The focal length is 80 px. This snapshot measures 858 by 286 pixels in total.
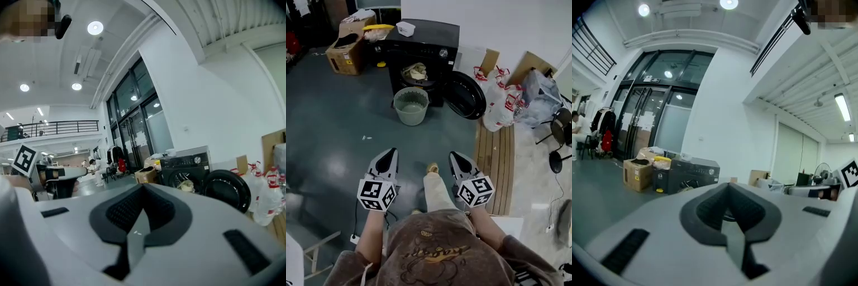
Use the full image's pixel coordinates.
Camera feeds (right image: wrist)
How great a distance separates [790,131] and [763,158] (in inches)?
64.90

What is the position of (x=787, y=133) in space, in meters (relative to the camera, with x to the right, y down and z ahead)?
(2.464, -0.339, 2.254)

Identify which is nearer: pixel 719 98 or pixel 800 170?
pixel 719 98

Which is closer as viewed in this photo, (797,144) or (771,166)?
(771,166)

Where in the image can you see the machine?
(688,174)

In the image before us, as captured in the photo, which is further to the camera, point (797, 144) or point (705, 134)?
point (797, 144)

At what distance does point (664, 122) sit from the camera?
7.098 ft

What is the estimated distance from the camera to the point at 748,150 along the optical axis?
193.5 centimetres

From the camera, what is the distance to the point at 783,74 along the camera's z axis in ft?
3.244

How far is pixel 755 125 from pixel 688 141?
65.75 inches

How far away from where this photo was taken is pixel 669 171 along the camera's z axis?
3.068 ft

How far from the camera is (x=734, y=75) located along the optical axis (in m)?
2.032

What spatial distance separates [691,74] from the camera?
2381 millimetres

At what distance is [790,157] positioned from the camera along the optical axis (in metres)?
2.207

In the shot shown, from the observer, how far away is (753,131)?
197.7cm

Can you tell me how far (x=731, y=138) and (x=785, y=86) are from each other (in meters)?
1.736

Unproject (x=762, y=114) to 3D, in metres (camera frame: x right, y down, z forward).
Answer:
(1.294, -0.810, 2.037)

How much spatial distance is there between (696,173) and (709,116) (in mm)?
1338
